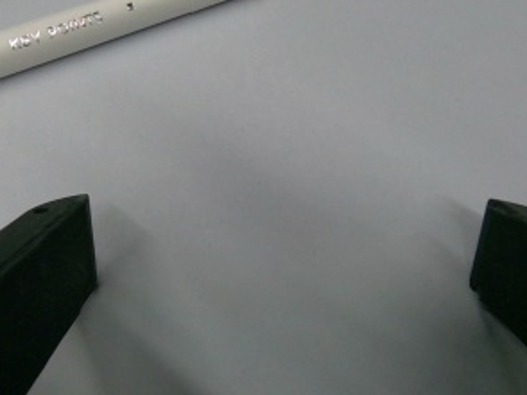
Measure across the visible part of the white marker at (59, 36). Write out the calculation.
Physical size ≈ 1.2 cm
Edges: (53, 16), (66, 55)
Size in the image = √((66 - 53)² + (55 - 16)²) = 41 px
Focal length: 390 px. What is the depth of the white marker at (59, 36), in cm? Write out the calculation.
Depth = focal length × physical size / size in the image = 390 × 1.2 / 41 = 11.4 cm
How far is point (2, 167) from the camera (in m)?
0.109
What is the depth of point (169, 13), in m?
0.128
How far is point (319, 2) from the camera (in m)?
0.139
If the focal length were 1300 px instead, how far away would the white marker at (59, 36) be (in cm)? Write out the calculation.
Depth = focal length × physical size / size in the image = 1300 × 1.2 / 41 = 38.0 cm
